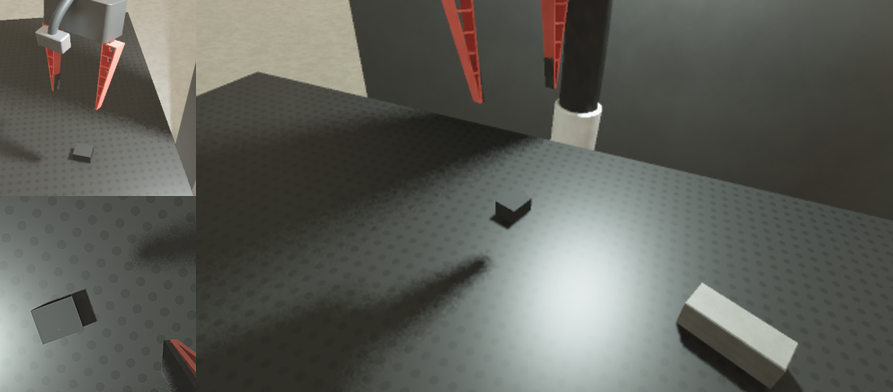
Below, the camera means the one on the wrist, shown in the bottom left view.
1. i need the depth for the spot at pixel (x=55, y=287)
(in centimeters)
28.4
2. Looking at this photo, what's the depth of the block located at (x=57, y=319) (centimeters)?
26.4
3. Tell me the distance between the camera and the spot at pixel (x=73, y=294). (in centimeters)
28.5
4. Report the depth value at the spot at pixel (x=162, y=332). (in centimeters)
29.2
